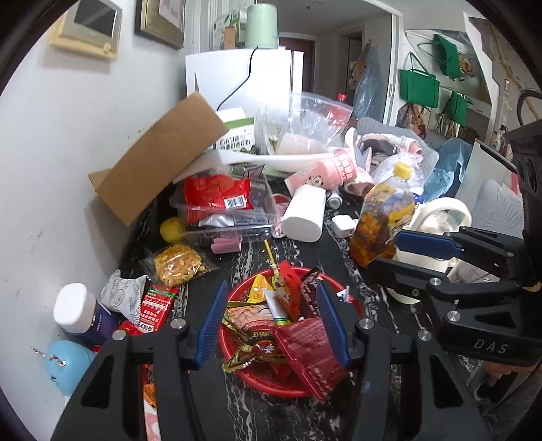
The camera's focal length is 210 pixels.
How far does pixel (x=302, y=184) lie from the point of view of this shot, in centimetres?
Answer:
48.9 centimetres
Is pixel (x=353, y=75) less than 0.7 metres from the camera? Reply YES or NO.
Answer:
NO
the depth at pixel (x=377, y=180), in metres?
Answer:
0.521 metres
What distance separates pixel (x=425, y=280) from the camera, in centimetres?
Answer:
9.2 centimetres
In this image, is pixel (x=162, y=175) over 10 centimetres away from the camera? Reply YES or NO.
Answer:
YES
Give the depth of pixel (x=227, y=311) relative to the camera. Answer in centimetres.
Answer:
21.9 centimetres
